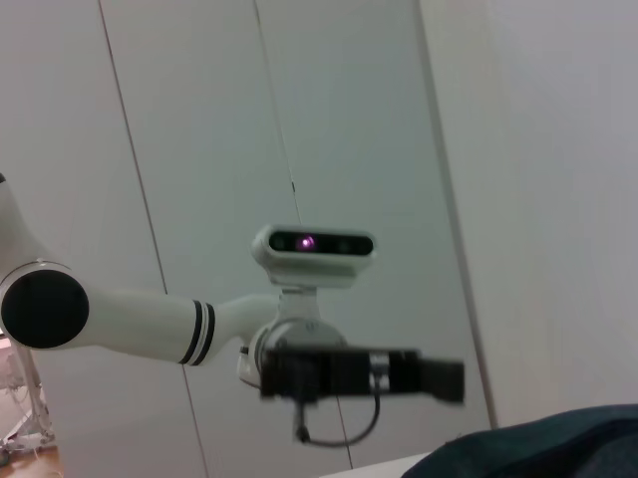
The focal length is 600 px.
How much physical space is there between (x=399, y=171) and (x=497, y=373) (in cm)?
51.1

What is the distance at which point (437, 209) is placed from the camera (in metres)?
1.438

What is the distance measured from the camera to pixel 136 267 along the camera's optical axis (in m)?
1.448

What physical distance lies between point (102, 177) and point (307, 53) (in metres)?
0.562

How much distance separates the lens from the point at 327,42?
139.2 centimetres

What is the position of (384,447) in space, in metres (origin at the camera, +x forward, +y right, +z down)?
(1.498, 0.144, 0.511)

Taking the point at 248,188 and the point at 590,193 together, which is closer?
the point at 590,193

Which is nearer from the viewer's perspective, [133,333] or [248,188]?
[133,333]

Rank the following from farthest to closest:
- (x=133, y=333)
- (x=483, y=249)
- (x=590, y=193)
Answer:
1. (x=483, y=249)
2. (x=590, y=193)
3. (x=133, y=333)

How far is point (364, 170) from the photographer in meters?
1.426

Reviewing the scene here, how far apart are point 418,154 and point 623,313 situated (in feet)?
2.356

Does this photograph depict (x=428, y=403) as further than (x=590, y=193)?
Yes

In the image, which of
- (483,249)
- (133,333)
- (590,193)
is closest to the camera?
(133,333)

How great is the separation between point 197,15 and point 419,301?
0.846 m

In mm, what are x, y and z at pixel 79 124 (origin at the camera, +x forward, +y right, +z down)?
(1416, -574, -270)

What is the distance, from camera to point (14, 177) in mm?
1420

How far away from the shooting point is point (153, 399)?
1485 mm

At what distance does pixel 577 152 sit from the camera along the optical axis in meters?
0.802

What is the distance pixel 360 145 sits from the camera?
1.421m

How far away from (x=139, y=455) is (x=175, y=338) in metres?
1.050

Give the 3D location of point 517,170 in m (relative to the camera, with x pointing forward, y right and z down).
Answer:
(0.996, 0.315, -0.116)

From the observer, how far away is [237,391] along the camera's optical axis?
148.3 centimetres

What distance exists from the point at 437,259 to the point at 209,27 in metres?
0.759
